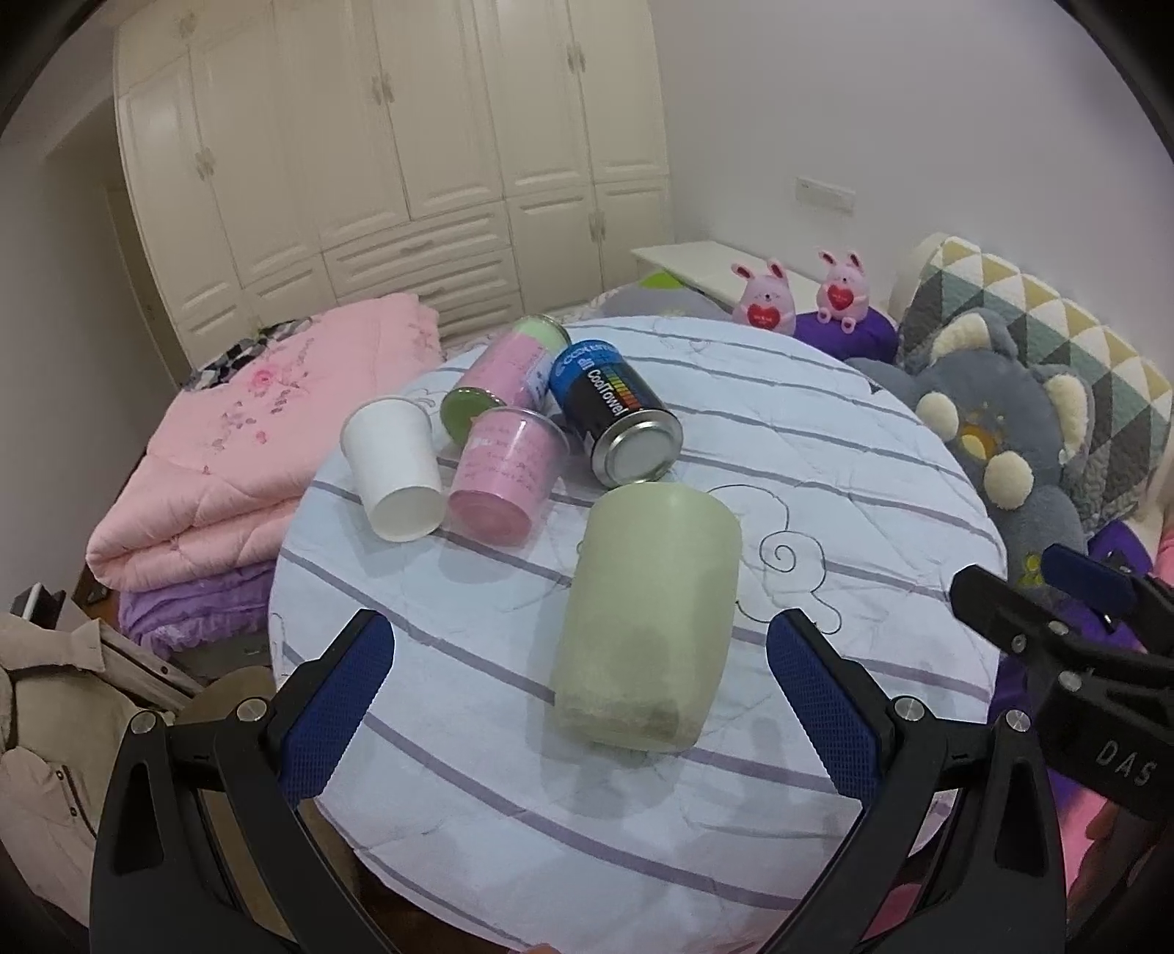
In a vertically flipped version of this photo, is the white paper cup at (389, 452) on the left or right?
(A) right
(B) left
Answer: (B)
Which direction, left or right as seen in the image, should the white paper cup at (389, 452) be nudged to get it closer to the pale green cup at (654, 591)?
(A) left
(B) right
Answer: (B)
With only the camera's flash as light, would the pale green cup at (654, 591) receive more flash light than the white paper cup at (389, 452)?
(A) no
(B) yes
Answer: (B)
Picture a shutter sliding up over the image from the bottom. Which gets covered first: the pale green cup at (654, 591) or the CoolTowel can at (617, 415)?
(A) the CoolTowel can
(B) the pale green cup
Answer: (B)
